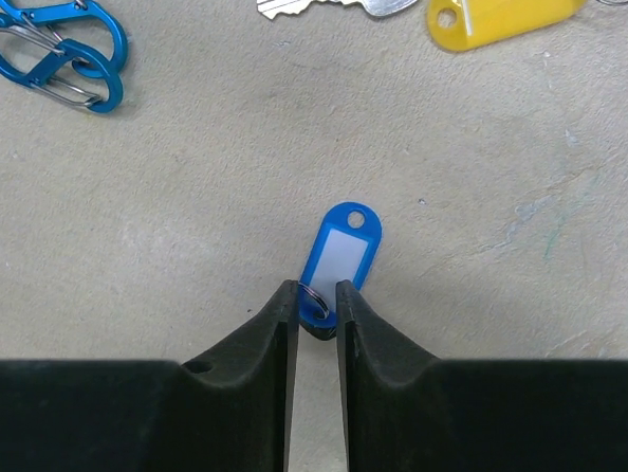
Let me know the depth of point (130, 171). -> roughly 15.5 cm
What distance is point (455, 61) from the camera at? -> roughly 13.6 cm
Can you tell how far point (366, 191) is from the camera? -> roughly 14.8 cm
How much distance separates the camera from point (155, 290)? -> roughly 16.4 cm
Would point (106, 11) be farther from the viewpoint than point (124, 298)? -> no
